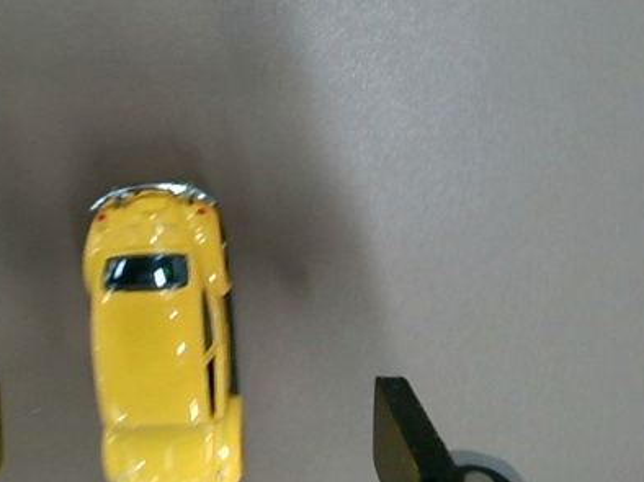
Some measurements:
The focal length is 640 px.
Q: Sideways move to line up with the yellow beetle car at column 164, row 348, please. (in mm)
A: left: 9 millimetres
Q: how far ahead of the gripper tips is the yellow beetle car at column 164, row 348 along its axis
(in mm)
A: approx. 28 millimetres
